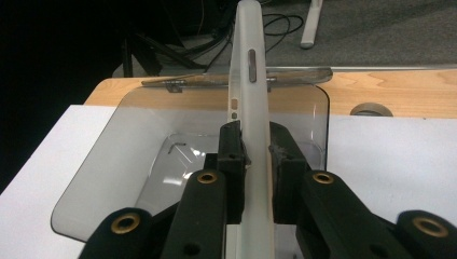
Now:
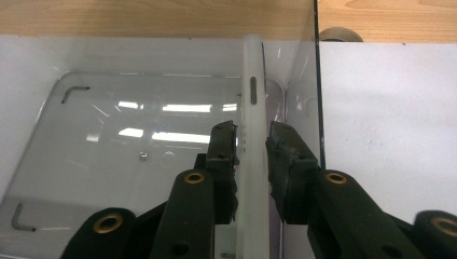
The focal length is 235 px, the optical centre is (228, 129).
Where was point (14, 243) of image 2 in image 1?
hidden
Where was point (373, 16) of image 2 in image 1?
[401, 94]
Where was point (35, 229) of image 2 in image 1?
hidden
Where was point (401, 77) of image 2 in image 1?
[421, 145]
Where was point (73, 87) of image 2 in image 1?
[175, 143]
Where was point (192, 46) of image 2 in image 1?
hidden
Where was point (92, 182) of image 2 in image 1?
hidden
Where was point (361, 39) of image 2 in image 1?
[391, 112]
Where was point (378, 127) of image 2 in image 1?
[399, 184]
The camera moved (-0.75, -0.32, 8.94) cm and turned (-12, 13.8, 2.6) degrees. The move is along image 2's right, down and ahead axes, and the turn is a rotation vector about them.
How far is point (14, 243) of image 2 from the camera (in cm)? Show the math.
Match in image 1: hidden, so can't triangulate
Estimated depth ≈ 17.8 cm
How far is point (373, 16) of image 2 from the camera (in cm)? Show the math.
Match in image 1: (401, 94)
Lens distortion: small
Corrected for the turn = (401, 94) rotated by (12, -13.8, -2.6) degrees = (329, 43)
Disparity in x = 329 - 373 = -44 px
Pixels from centre = 329 - 228 = 101 px
Depth = (focal length * move right - pixels from centre * move ahead) / disparity = (235 * (-0.75) - 101 * 8.94) / (-44) = (-176.25 - 902.94) / (-44) = -1079.19 / (-44) = 24.5 cm
